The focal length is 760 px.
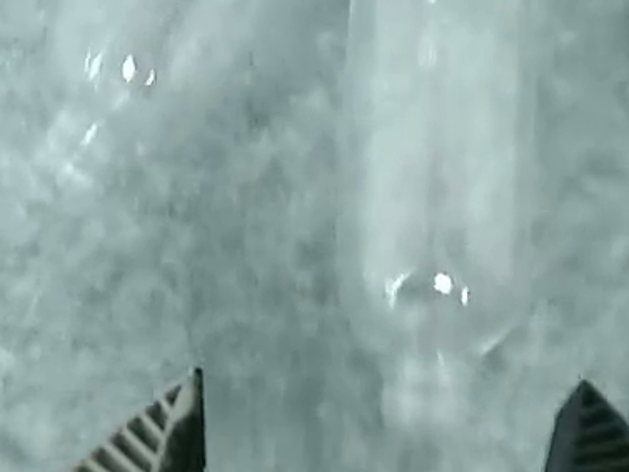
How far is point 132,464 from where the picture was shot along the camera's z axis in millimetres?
103

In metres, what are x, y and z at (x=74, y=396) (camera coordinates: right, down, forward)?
(-0.049, 0.032, 0.150)

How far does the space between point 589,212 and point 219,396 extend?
0.317 ft

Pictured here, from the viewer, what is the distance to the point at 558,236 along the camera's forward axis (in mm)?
181

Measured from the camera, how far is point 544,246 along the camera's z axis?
0.586 ft

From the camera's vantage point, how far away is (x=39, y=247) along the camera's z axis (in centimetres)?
15.4

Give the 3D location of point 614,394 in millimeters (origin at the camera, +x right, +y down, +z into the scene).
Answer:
(67, 35, 171)

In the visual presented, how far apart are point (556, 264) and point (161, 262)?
0.090 m

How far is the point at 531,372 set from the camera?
0.555 ft

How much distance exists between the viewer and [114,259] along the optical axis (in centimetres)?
15.5

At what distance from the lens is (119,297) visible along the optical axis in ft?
0.503

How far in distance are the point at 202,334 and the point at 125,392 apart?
20mm

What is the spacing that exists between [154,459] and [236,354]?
0.053 meters

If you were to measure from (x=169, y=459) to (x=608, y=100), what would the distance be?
5.49 inches

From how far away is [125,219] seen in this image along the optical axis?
156mm

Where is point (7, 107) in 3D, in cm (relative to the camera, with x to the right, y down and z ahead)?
(-6.4, -2.7, 15.8)

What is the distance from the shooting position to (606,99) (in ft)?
0.622

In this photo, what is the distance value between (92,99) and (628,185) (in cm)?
12.4
